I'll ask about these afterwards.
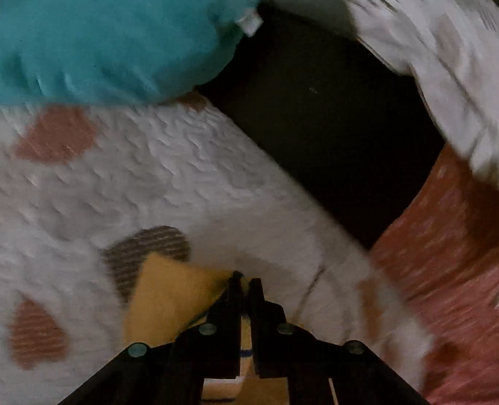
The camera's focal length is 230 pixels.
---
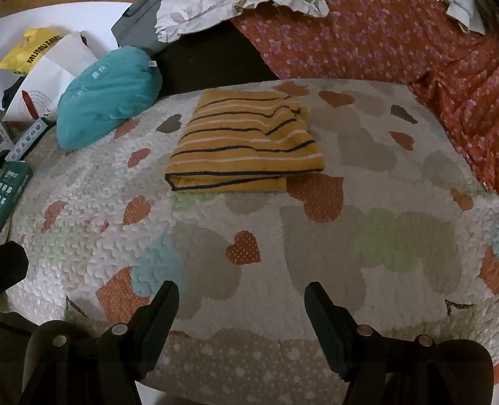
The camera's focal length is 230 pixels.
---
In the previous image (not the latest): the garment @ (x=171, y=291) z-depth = 5 inches
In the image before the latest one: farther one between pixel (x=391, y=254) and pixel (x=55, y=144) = pixel (x=391, y=254)
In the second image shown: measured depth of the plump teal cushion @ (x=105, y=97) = 19 inches
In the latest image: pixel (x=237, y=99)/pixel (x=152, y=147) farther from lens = pixel (x=152, y=147)
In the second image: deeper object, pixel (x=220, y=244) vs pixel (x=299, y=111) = pixel (x=299, y=111)
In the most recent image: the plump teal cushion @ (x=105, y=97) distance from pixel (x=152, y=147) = 10 inches
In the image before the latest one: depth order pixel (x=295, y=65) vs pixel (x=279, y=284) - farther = pixel (x=295, y=65)
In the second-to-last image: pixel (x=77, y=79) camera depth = 5 inches
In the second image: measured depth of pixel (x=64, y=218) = 14 inches
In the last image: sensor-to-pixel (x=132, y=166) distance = 17 inches
